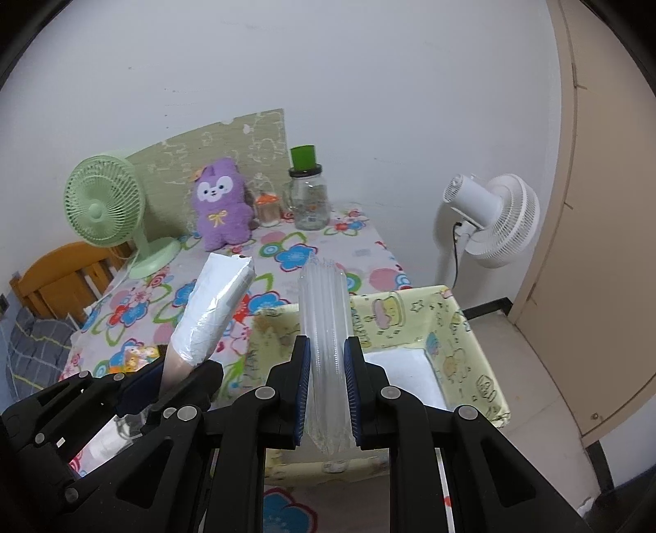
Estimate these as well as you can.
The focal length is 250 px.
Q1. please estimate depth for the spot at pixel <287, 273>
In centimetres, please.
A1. 45.1 centimetres

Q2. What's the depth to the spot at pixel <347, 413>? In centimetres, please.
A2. 11.5 centimetres

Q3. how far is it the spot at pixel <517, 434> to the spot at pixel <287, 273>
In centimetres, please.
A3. 114.0 centimetres

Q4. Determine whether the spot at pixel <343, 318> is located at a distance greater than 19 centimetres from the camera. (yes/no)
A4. No

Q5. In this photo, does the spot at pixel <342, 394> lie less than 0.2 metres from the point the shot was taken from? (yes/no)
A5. Yes

